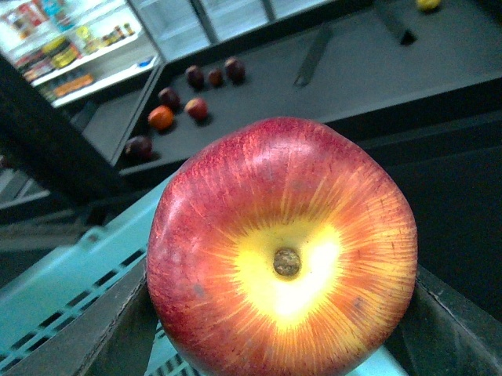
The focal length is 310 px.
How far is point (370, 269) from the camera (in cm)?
6.9
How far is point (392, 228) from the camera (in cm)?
7.0
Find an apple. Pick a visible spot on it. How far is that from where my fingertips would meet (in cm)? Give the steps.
Where the fingertips would meet: at (275, 261), depth ≈ 10.0 cm
Apple: at (281, 258), depth ≈ 7.3 cm
Forward = object depth − fingertip depth = 7.3 − 10.0 = -2.7 cm
Right of the fingertips ≈ -0.1 cm
Down from the fingertips ≈ -0.7 cm
Distance = √(forward² + right² + down²) = √((-2.7)² + (-0.1)² + (-0.7)²) = 2.8 cm
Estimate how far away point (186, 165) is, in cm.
7.9
